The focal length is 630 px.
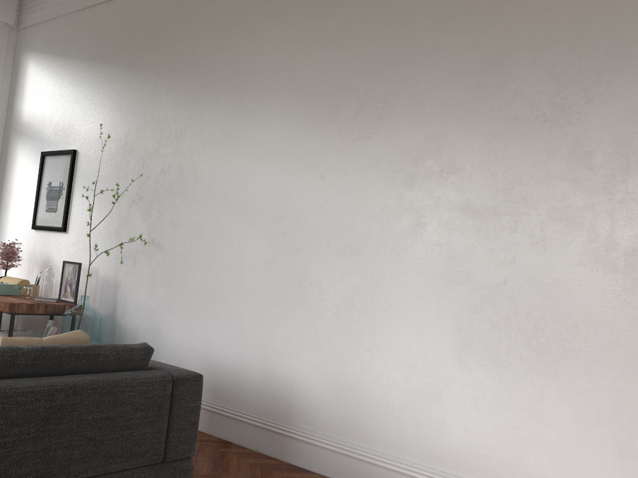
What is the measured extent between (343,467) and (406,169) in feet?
6.12

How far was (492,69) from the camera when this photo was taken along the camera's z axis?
139 inches

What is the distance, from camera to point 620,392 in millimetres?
2924

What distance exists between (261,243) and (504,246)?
181 cm

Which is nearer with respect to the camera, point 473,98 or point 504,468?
point 504,468

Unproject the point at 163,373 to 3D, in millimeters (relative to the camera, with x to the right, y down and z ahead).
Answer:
(-802, 693, 3241)

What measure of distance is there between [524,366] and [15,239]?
513 centimetres

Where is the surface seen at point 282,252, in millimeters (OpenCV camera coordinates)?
(-250, 94, 4355)

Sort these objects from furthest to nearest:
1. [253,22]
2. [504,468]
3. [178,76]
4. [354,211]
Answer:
[178,76]
[253,22]
[354,211]
[504,468]

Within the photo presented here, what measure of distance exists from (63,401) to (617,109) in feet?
9.68

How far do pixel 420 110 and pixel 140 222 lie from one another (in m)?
2.76

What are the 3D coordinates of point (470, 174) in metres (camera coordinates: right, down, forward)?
(0.86, -0.36, 3.53)

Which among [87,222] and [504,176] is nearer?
[504,176]

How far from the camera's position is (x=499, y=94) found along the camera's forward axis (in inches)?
137

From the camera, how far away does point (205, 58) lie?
512 centimetres

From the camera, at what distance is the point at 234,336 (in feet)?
14.9

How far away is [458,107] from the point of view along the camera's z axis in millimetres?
3630

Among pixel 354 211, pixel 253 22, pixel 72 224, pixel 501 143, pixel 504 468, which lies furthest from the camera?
pixel 72 224

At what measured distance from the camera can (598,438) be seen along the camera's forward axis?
296cm

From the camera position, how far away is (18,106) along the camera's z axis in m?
7.07

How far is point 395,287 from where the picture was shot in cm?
376

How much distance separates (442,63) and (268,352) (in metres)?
2.22

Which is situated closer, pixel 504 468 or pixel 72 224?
pixel 504 468
